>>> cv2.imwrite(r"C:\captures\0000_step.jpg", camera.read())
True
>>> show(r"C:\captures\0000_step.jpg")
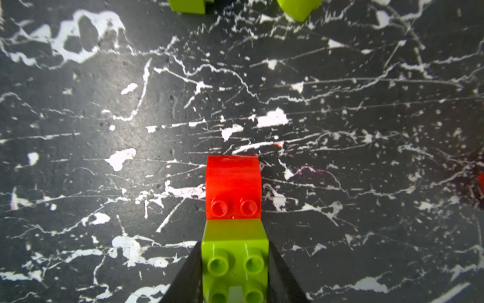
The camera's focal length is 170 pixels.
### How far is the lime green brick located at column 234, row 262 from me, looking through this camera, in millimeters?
Approximately 78mm

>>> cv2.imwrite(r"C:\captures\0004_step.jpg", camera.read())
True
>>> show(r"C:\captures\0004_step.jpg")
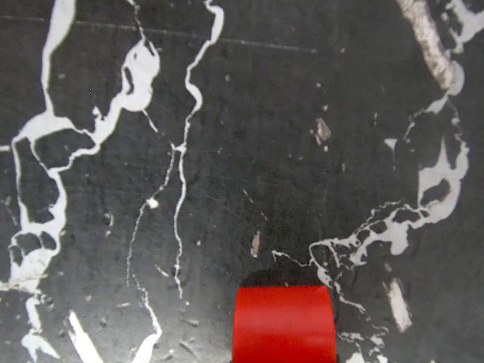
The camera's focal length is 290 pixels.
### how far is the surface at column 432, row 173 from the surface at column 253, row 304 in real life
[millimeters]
Approximately 74mm

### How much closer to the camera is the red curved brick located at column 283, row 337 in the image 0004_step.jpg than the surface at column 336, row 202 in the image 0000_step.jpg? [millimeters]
38mm

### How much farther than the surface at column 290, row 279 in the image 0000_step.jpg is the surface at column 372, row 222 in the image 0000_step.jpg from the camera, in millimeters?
Approximately 59mm

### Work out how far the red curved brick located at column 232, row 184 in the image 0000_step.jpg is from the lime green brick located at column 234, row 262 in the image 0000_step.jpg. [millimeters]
Approximately 35mm

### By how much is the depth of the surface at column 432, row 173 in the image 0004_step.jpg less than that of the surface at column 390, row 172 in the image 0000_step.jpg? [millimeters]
26mm

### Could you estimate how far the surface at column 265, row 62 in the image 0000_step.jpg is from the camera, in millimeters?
Approximately 106mm

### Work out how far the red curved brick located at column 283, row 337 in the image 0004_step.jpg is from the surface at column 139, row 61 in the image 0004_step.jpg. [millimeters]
Approximately 93mm

